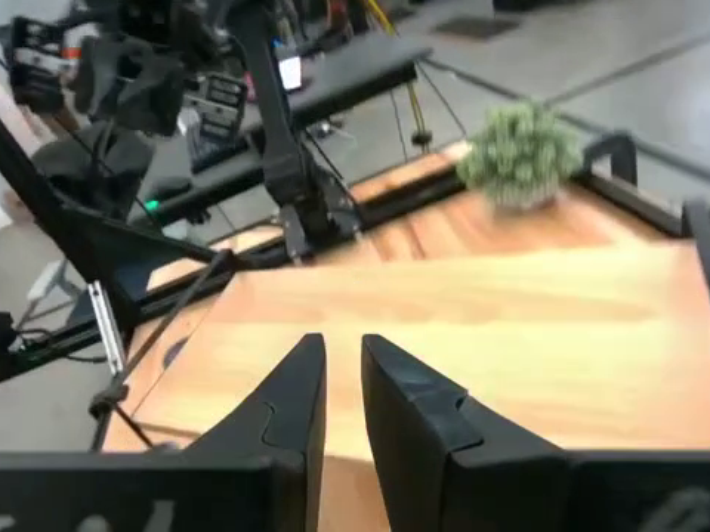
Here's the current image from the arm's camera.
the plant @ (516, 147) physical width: 4.8 inches.
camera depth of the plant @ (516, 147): 23.2 inches.
